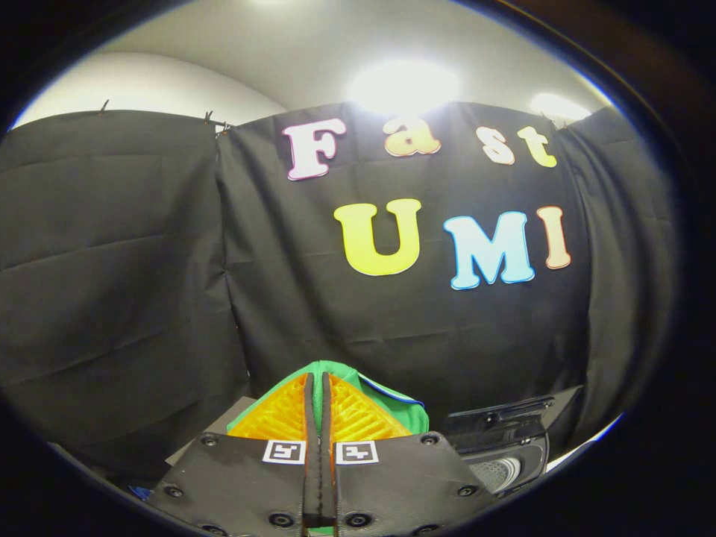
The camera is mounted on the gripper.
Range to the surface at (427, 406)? Around 0.901 m.
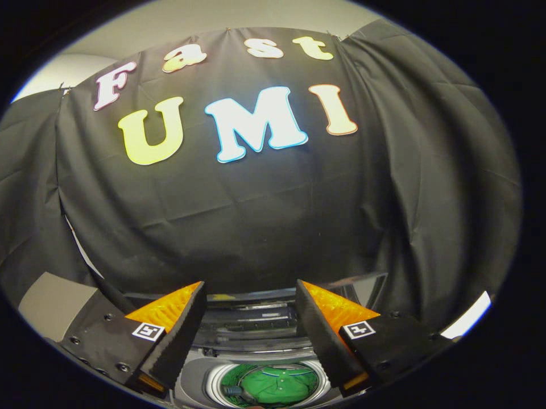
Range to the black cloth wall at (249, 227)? Around 0.751 m.
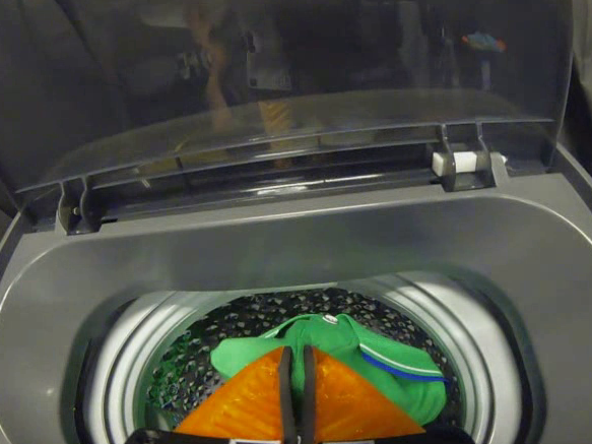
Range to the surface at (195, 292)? Around 0.209 m.
